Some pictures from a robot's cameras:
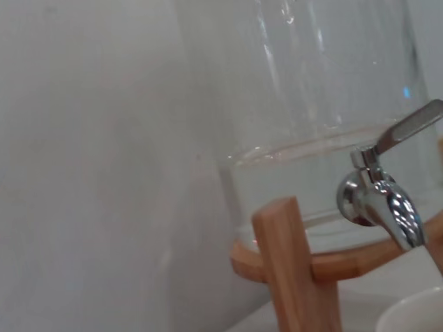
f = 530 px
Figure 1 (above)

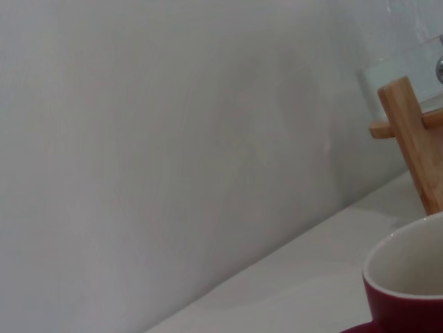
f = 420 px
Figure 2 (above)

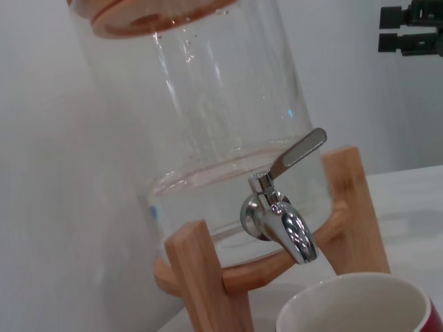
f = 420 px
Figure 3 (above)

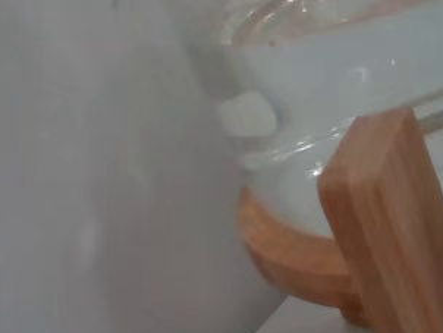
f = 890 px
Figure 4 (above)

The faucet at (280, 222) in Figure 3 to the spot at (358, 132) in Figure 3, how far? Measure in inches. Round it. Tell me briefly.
Somewhere around 32 in.
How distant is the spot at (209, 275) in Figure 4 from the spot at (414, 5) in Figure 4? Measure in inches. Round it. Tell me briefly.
roughly 9 in
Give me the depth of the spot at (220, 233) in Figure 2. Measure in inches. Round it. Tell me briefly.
It's roughly 20 in from the lens.
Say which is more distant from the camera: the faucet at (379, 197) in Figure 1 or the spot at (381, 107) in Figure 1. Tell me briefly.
It's the spot at (381, 107) in Figure 1.
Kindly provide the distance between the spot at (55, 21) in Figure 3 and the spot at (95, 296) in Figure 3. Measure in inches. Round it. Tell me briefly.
About 11 in apart.
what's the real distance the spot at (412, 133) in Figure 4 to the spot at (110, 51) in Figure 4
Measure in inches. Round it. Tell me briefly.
Straight line: 8 in.
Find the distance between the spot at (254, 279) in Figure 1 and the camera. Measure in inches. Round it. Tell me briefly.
Close to 13 in.
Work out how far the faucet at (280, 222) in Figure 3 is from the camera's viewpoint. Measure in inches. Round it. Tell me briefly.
I'd estimate 9 in.
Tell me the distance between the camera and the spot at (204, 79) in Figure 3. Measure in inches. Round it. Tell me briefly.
It's 12 in away.
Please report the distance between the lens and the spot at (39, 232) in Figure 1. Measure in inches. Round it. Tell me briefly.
It's roughly 15 in from the lens.
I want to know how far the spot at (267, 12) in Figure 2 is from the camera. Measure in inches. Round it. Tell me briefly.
Its depth is about 21 in.
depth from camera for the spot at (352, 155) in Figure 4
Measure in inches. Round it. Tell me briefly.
That's 7 in.
